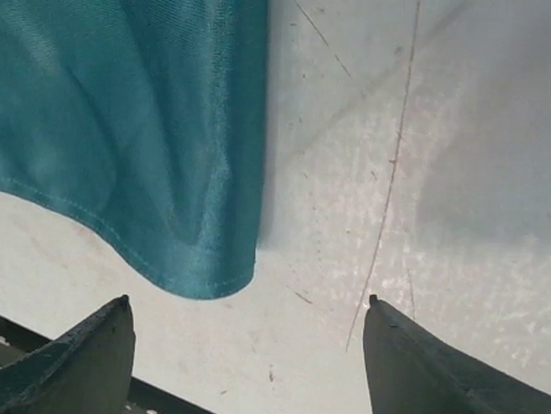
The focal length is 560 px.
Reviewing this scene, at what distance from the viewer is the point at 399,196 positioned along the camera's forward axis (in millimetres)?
150

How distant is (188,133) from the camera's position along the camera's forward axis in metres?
0.158

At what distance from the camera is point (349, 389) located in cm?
21.6

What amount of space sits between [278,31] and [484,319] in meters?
0.100

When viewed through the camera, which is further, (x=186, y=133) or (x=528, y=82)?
(x=186, y=133)

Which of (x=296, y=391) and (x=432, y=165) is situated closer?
(x=432, y=165)

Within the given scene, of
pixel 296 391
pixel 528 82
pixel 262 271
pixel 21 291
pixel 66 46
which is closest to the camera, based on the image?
pixel 528 82

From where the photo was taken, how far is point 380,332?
128mm

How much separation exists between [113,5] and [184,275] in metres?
0.087

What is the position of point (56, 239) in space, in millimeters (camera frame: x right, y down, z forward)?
(-95, 14, 238)

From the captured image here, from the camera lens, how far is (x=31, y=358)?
96 millimetres

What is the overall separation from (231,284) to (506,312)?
0.083 m

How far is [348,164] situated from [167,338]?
0.463 ft

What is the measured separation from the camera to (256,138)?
0.501 feet

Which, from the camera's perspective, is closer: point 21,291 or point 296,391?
point 296,391

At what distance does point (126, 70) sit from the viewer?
15.7cm

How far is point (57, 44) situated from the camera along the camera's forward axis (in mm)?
163

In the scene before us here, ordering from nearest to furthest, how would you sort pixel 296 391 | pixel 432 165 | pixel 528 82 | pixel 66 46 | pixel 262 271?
pixel 528 82, pixel 432 165, pixel 66 46, pixel 262 271, pixel 296 391

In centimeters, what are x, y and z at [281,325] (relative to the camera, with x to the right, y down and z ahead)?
(0.2, 4.4, 20.7)

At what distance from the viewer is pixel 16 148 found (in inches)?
7.99

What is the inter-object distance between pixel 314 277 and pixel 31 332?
0.219 metres

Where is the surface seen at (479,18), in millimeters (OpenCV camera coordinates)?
(41, -37, 116)

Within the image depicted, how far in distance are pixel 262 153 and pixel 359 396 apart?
0.365 feet
